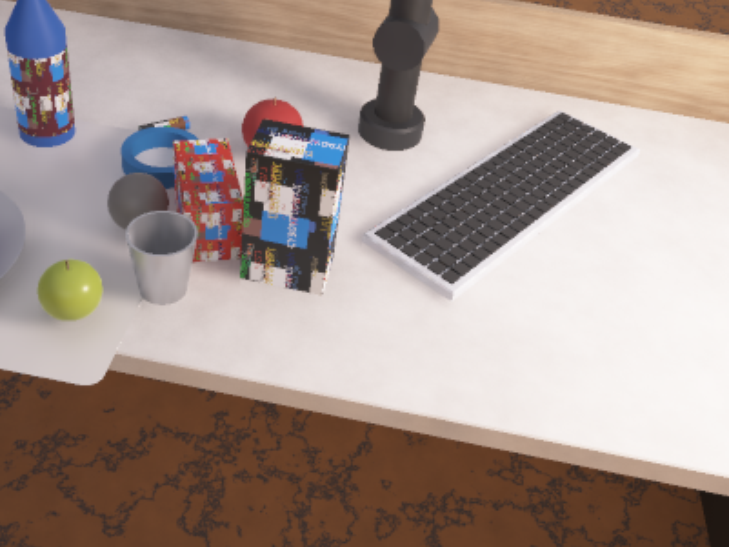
In this picture, how far from the camera is the bottle near column 39, row 68? I need it in inches. A rough figure will do. Leave out the unit.
=> 38
In this picture, how far from the camera is the cup near column 162, row 271? I need it in inches. A rough figure will do. Leave out the unit.
=> 33
In this picture, how far from the camera is the ball near column 135, row 198? I need it in inches. A rough figure will do. Leave out the unit.
=> 36
In this picture, how far from the camera is point column 553, row 182? I need it in inches. A rough figure will do. Leave out the unit.
=> 43
In this picture, how far from the camera is point column 153, row 215? I need it in inches. A rough figure will do. Leave out the unit.
=> 34
